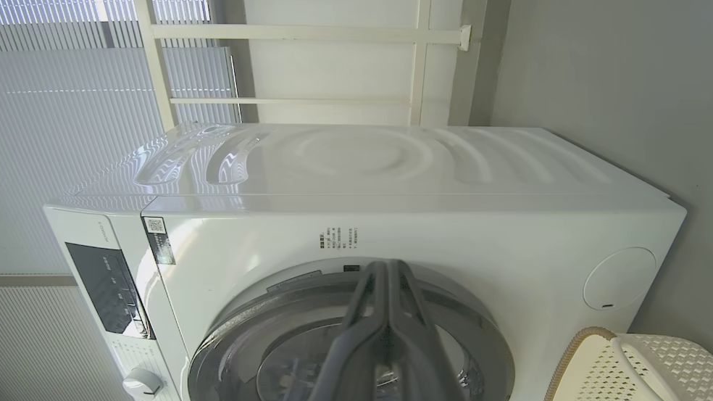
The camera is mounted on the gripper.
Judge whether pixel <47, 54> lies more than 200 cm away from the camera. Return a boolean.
false

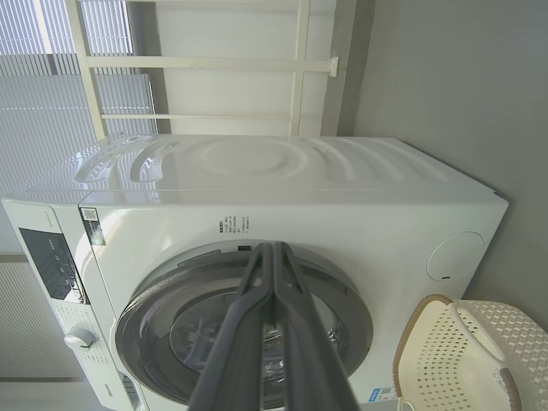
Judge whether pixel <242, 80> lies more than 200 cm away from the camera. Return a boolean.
false

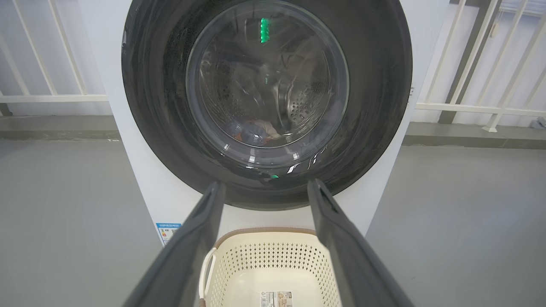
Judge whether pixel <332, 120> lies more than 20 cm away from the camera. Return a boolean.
true

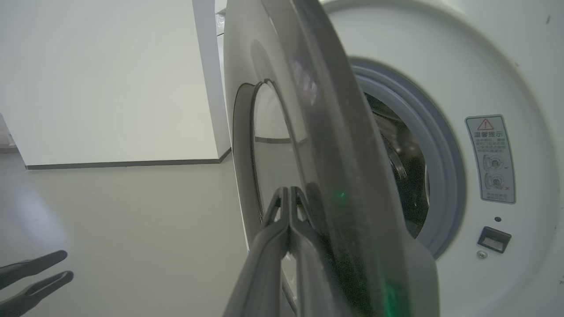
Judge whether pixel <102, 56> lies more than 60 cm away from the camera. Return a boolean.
true

